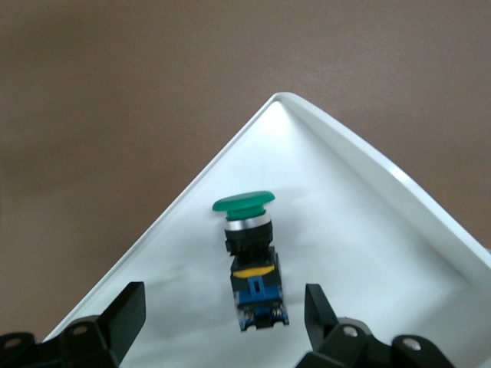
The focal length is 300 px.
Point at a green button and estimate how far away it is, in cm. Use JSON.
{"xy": [244, 206], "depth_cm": 17.6}
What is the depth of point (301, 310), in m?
0.211
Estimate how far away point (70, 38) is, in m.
0.281
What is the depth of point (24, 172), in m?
0.294
